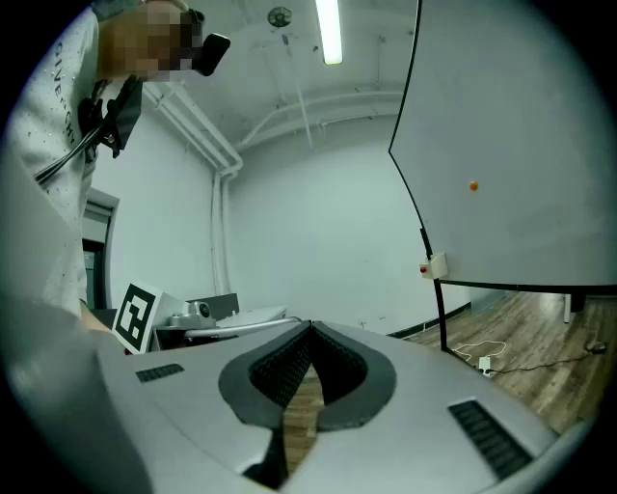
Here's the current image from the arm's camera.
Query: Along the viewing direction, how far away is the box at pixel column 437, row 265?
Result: 24.2 in
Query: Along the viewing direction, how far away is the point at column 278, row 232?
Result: 82.6 in
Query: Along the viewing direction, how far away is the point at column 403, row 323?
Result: 66.0 in
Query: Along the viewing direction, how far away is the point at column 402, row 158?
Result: 30.5 in
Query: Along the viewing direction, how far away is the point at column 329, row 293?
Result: 73.9 in
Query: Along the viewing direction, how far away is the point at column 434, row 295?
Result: 65.1 in
